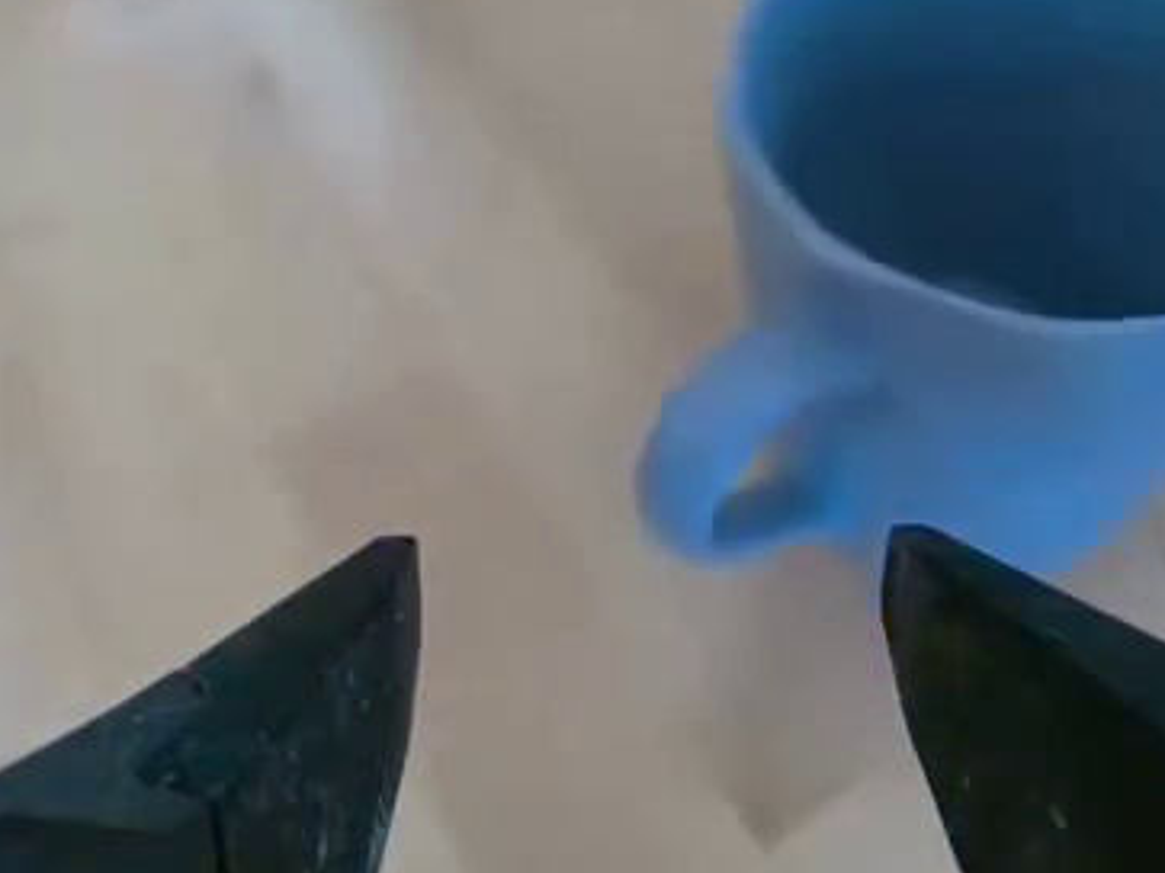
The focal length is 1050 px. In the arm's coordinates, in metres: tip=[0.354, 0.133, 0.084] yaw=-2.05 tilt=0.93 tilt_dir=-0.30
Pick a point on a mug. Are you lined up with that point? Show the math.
Mug: pixel (1089, 110)
Where the gripper would land if it went straight down: (733, 778)
Offset right in the image ~ 0.072 m
Offset up in the image ~ 0.095 m
Image right, in the arm's axes = (cos(yaw), sin(yaw)) = (cos(-2.05), sin(-2.05)) = (-0.461, -0.887)
Image up, in the arm's axes = (-sin(yaw), cos(yaw)) = (0.887, -0.461)
Move = offset right * image right + offset up * image up = 0.072 * (-0.461, -0.887) + 0.095 * (0.887, -0.461) = (0.051, -0.108) m
New position = tip + move = (0.354, 0.133) + (0.051, -0.108) = (0.405, 0.025) m
Length of the move = sqrt(0.051**2 + (-0.108)**2) = 0.119 m
Lined up (within 0.02 m)? 0.119 >= 0.02, so no
